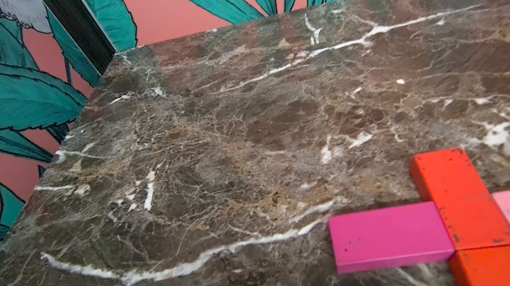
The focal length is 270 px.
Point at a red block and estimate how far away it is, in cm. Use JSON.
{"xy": [444, 174], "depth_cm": 16.4}
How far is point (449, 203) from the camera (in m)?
0.154
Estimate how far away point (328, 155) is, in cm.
20.6
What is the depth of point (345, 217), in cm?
16.1
